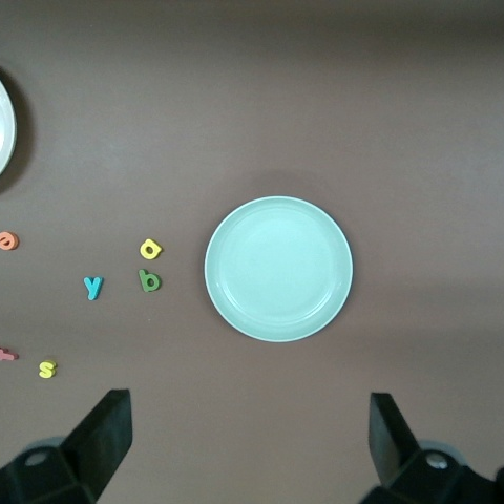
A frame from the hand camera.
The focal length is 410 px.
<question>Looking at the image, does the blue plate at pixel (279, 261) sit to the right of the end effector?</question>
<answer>Yes.</answer>
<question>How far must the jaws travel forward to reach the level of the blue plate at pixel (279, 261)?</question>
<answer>40.4 cm.</answer>
